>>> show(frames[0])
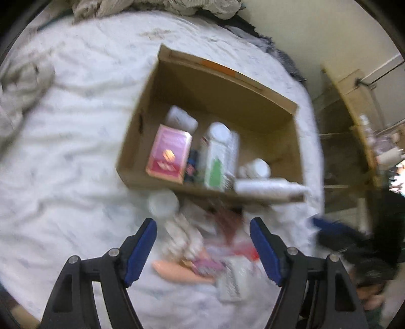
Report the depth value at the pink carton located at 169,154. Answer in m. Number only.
0.22
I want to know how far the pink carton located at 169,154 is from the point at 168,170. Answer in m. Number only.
0.02
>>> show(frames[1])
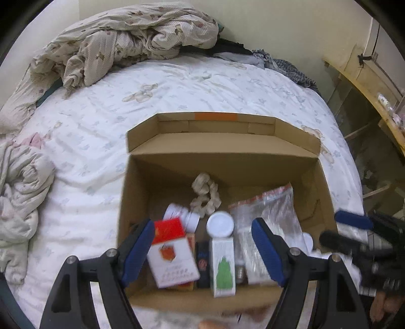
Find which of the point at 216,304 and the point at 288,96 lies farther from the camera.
point at 288,96
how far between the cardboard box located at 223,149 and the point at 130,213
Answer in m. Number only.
0.14
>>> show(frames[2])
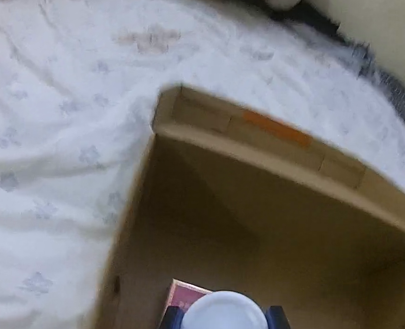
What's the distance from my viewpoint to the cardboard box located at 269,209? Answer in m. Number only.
0.23
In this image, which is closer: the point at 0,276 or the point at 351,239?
point at 0,276
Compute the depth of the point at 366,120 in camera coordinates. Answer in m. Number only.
0.59
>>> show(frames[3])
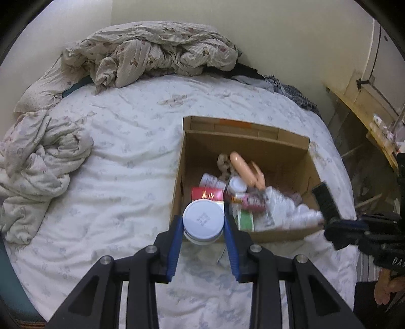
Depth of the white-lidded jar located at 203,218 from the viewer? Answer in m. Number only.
0.12
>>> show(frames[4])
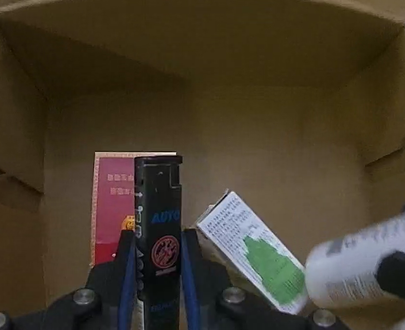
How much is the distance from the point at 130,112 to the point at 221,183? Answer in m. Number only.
0.09
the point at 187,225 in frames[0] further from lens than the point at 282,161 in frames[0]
Nope.
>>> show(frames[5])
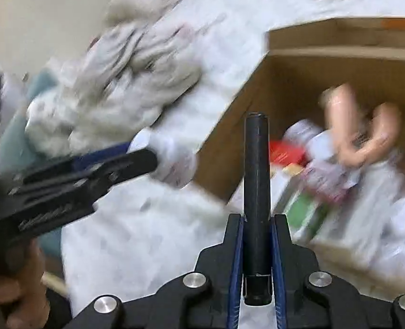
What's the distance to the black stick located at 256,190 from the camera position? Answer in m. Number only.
0.12
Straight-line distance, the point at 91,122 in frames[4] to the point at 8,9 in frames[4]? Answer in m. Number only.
0.11
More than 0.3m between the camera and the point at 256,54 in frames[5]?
Yep.
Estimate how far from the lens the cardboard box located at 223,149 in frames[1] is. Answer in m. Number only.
0.20
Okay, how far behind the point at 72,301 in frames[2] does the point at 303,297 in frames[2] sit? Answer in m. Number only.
0.06
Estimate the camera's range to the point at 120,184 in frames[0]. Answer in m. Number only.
0.21
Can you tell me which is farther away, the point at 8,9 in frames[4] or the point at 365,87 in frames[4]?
point at 365,87 in frames[4]
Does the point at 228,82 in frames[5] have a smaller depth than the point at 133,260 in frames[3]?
Nope.
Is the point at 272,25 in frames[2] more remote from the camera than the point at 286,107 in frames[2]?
Yep.
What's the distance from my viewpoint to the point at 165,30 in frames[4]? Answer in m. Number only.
0.17
